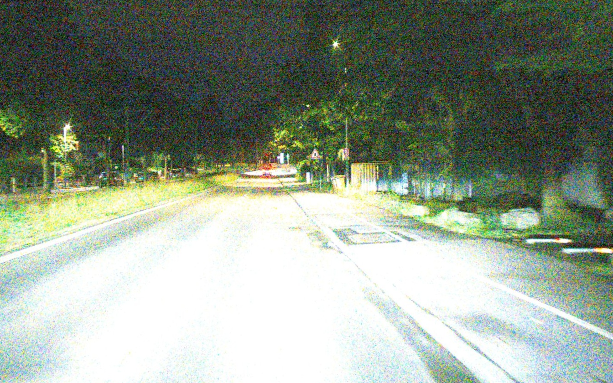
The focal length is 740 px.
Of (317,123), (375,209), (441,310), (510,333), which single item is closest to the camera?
(510,333)

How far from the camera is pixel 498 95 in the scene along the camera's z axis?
29795 millimetres

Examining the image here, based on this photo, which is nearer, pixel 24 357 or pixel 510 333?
pixel 24 357

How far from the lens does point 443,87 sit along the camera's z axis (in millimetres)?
28014

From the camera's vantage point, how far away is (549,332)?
22.2 ft

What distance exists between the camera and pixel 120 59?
229 ft

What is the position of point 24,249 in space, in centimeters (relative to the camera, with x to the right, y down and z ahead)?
(-511, 101, 1315)

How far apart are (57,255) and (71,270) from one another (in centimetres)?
230

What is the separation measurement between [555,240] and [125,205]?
17131 mm

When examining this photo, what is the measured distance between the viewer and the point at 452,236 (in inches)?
632

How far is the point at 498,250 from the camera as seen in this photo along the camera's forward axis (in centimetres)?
1317

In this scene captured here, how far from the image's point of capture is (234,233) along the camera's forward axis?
60.7ft

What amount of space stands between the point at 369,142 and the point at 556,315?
1756 inches

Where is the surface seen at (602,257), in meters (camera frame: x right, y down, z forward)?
(4.60, 0.98, 11.76)

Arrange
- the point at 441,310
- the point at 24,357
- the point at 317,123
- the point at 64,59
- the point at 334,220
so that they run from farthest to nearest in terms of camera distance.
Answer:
the point at 317,123
the point at 64,59
the point at 334,220
the point at 441,310
the point at 24,357

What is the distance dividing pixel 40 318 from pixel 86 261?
472cm

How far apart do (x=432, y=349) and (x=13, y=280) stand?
20.4ft

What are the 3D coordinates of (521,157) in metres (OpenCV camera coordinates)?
(9.06, -1.36, 31.56)

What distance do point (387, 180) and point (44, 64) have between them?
2426 centimetres

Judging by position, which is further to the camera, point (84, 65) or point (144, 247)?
point (84, 65)

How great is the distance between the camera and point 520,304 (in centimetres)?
806

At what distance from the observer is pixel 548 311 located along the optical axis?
7630 millimetres

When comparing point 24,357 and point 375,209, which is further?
point 375,209
